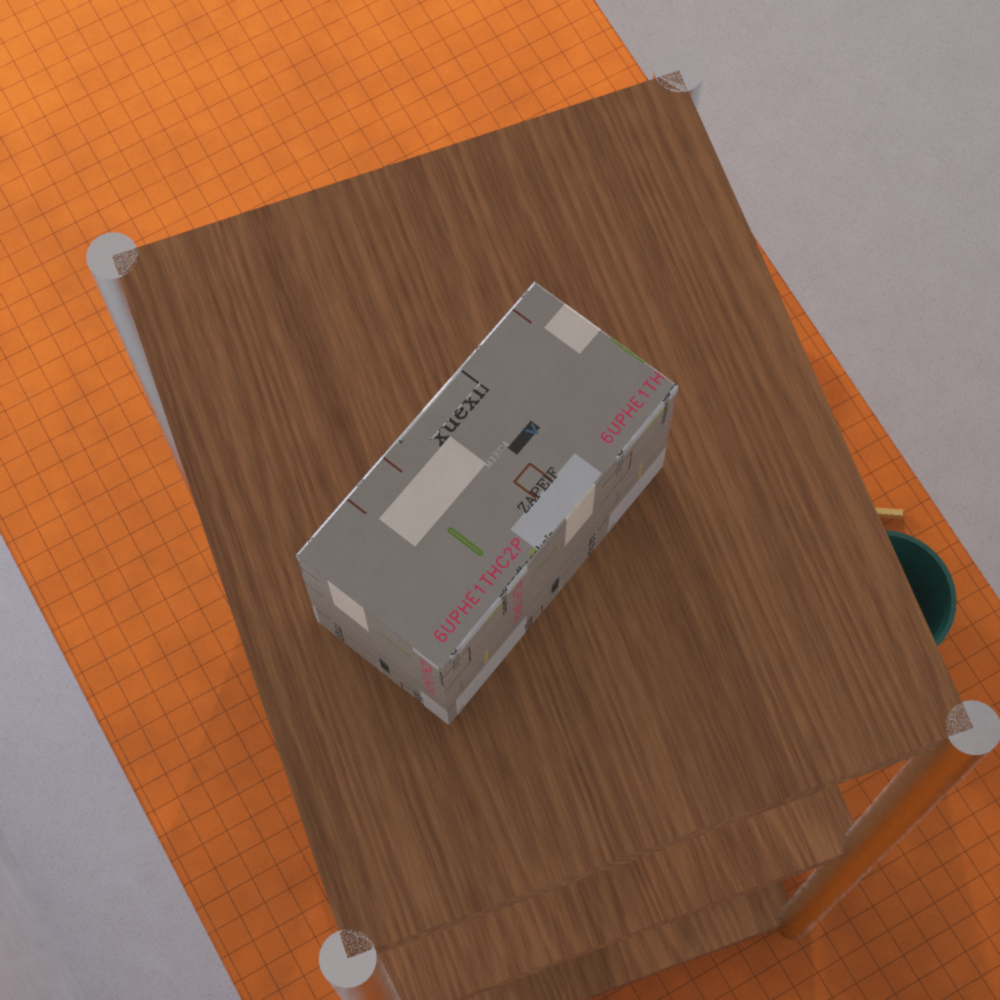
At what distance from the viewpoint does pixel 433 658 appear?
67.0 centimetres

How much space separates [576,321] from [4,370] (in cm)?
72.2

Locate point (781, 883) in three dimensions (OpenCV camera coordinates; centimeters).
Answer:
(16.3, 22.2, 121.5)

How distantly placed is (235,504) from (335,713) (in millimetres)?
88

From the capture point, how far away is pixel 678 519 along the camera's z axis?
0.769m

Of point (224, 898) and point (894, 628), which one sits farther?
point (224, 898)

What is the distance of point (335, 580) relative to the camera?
678 millimetres

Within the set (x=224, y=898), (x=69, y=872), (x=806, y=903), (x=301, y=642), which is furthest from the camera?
(x=69, y=872)

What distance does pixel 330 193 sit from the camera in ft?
2.670

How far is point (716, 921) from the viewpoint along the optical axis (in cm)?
120.8

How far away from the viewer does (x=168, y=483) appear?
131.6 cm

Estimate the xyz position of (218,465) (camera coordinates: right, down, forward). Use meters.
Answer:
(-0.104, -0.013, 0.777)

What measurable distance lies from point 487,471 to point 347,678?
10.7 cm

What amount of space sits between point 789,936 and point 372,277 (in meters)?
0.573

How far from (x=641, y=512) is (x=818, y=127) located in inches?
57.82

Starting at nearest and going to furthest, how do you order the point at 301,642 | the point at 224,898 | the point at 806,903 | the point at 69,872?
the point at 301,642
the point at 806,903
the point at 224,898
the point at 69,872

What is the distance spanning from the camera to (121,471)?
1.319 metres

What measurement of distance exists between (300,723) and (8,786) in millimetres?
1269

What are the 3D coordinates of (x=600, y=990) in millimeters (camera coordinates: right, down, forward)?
(57, 280, 1196)

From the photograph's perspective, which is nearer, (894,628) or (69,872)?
(894,628)

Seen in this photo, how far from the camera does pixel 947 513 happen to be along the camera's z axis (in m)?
2.022

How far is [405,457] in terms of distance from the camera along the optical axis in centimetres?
69.2
